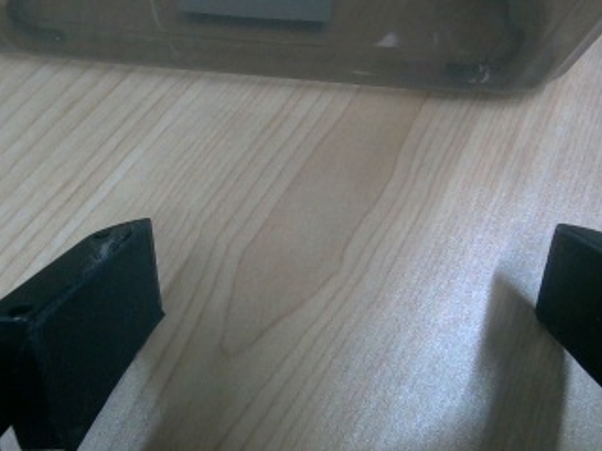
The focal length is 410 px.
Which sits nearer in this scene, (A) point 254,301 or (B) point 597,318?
(B) point 597,318

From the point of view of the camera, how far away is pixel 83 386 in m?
0.066

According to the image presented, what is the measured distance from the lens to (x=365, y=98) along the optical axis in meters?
0.127

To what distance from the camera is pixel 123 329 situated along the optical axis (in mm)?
75

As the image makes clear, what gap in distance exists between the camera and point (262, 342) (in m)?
0.095

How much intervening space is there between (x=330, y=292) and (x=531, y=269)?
5.2cm

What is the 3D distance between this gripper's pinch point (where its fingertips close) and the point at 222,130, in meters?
0.051

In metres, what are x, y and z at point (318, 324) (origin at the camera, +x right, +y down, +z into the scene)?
(0.004, 0.023, 0.097)

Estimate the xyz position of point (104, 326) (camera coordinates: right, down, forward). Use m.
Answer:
(-0.033, 0.017, 0.070)

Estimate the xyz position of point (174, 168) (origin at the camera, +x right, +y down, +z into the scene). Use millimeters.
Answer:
(-36, -16, 117)

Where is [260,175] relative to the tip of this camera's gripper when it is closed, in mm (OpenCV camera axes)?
(-24, -22, 2)

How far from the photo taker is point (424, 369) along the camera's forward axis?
9.2 centimetres

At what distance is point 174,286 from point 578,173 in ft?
0.378

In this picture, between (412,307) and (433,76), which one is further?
(433,76)

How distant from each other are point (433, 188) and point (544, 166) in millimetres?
34

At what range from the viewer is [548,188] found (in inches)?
4.41

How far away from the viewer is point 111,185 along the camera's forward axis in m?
0.114

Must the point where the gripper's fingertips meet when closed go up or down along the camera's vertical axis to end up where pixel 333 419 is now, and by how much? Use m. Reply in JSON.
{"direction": "down", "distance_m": 0.035}

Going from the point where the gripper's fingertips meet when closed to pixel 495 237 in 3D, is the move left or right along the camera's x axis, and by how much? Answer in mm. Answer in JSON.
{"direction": "right", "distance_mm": 39}

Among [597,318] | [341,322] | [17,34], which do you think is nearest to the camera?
[597,318]

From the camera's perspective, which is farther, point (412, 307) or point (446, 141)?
point (446, 141)

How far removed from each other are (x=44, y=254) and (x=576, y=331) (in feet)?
0.403

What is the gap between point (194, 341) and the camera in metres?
0.096

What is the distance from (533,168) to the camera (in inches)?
4.52

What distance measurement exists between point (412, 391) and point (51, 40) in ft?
0.454

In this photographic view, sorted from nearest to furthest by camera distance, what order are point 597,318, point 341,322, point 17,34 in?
point 597,318 < point 341,322 < point 17,34

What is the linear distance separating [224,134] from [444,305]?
0.255 ft
